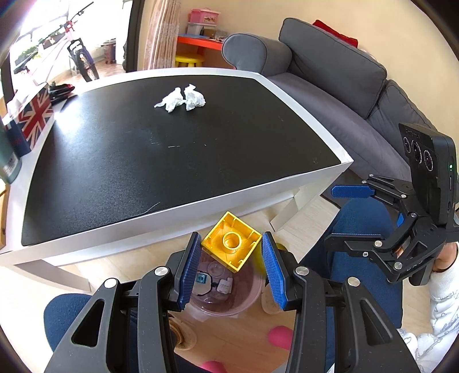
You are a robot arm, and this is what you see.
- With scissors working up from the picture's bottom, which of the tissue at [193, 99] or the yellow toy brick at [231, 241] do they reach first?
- The yellow toy brick
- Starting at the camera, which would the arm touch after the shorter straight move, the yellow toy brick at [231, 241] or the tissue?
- The yellow toy brick
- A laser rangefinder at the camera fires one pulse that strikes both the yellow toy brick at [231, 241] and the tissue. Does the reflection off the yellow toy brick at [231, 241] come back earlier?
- Yes
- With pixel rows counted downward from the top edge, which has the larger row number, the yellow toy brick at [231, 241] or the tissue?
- The yellow toy brick
